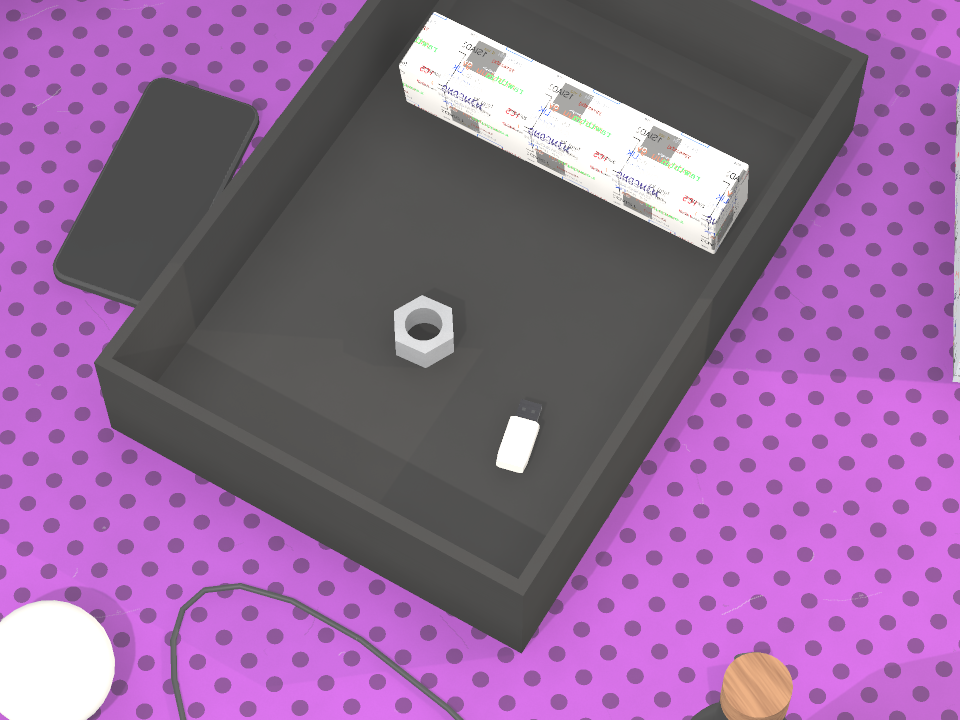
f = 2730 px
depth to the nut near (419, 315) (metres):
1.51
spatial distance the ball near (53, 663) to the box near (575, 132) (metres):
0.42
est. distance the nut near (419, 315) to the spot at (742, 68) (metres):
0.25
lens-to-ball near (53, 663) distance (metres):
1.36
